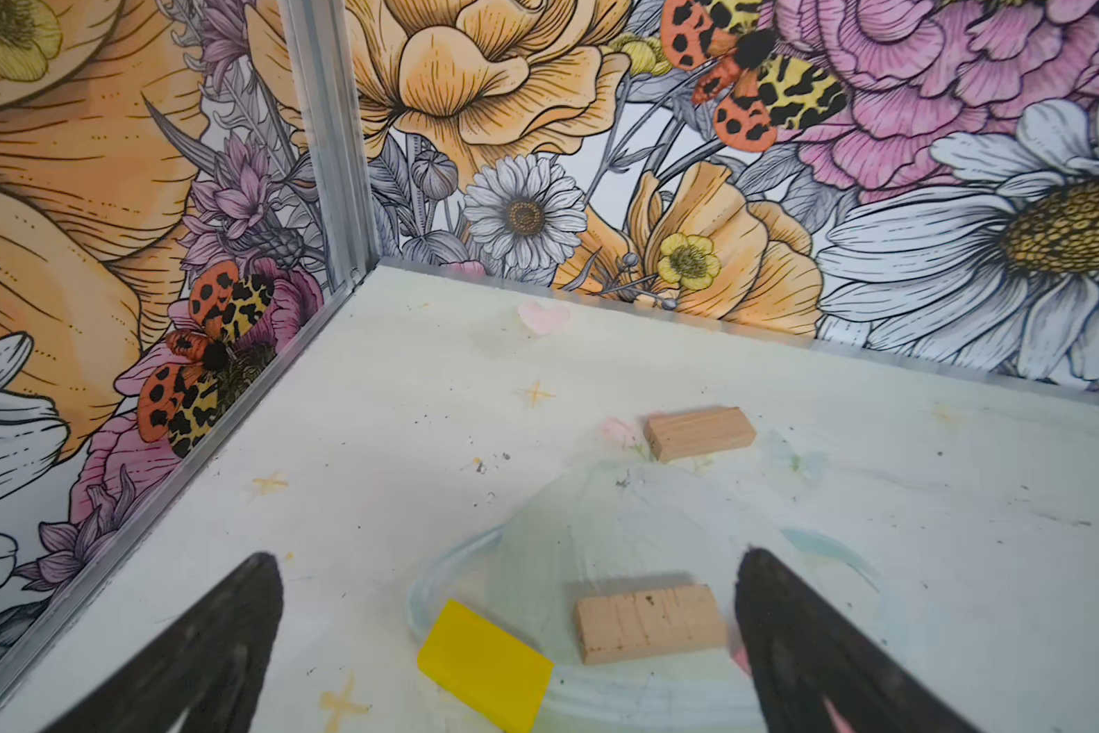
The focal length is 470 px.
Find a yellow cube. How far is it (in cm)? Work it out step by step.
Location: (480, 663)
Endpoints: (430, 632), (540, 704)
Size in pixels = √((540 − 430)² + (704 − 632)²) = 131 px
Physical size ≈ 6.0 cm
Distance from the camera = focal length × physical size / size in pixels = 470 × 6.0 / 131 = 21.5 cm
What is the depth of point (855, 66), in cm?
34.5
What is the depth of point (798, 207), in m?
0.408
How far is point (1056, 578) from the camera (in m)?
0.283
